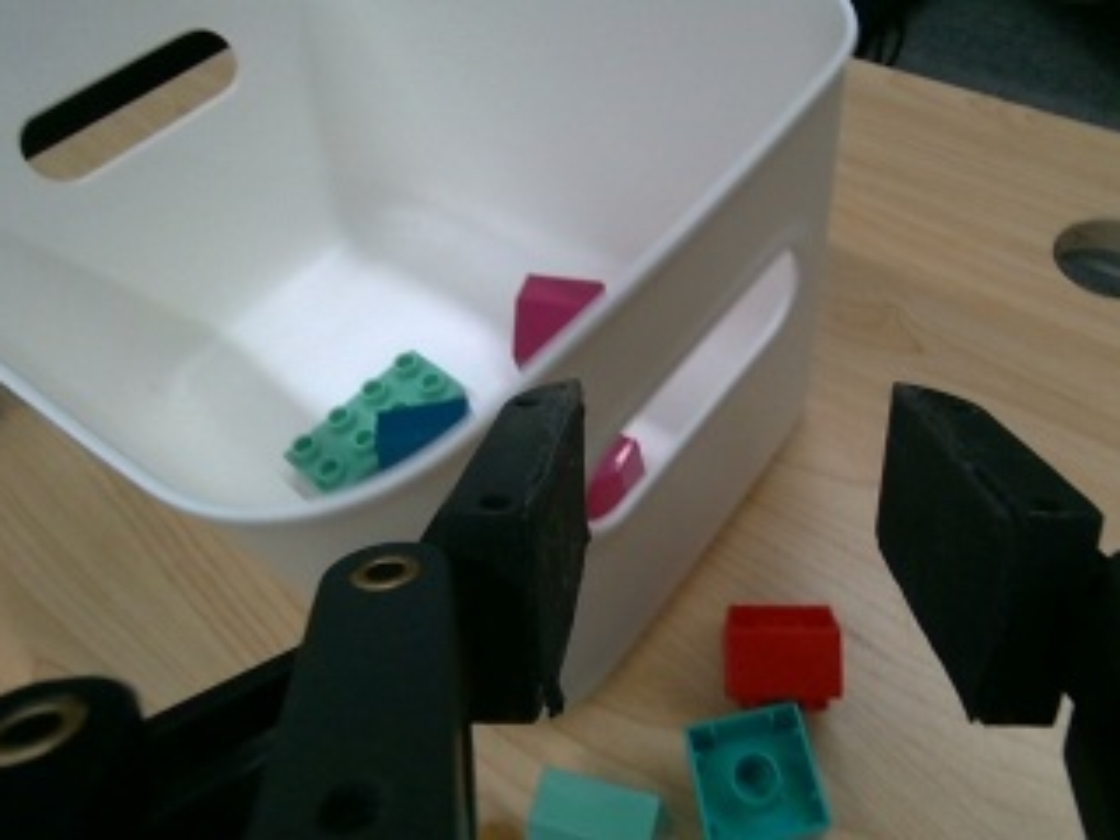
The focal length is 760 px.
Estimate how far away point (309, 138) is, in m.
0.332
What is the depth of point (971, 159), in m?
0.363
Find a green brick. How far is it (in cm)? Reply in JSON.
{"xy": [365, 428], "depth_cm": 28.0}
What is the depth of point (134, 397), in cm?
29.8
